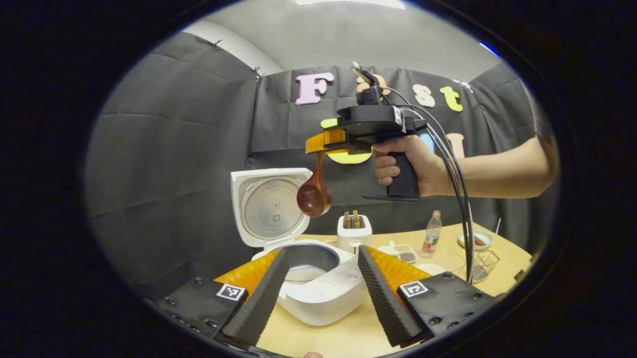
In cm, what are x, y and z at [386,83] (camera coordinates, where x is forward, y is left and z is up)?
(90.1, -50.5, 84.3)

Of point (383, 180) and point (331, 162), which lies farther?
point (331, 162)

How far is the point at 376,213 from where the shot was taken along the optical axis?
95.4 centimetres

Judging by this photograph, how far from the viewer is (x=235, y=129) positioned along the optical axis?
890 millimetres

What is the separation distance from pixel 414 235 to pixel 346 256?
587mm

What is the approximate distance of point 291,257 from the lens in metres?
0.51

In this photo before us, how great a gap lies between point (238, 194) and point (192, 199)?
530mm

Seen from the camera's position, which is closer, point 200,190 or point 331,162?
point 200,190

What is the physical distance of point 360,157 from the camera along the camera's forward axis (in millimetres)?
960

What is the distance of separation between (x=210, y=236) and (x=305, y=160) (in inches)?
31.27

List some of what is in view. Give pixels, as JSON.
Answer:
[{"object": "desk", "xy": [348, 332]}, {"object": "open rice cooker", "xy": [318, 284]}, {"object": "wooden spoon", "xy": [314, 196]}, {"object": "chopstick holder", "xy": [485, 263]}]

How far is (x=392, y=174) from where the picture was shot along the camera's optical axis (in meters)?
0.20

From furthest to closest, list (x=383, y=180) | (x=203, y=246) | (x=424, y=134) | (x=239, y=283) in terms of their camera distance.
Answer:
(x=424, y=134) → (x=203, y=246) → (x=383, y=180) → (x=239, y=283)

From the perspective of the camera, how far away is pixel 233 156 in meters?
0.90

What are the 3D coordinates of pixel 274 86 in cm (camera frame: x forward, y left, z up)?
(101.2, 35.1, 85.3)

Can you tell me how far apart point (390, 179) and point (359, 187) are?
2.557ft

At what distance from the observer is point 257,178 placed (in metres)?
0.38

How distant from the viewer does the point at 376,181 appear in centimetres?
95.2
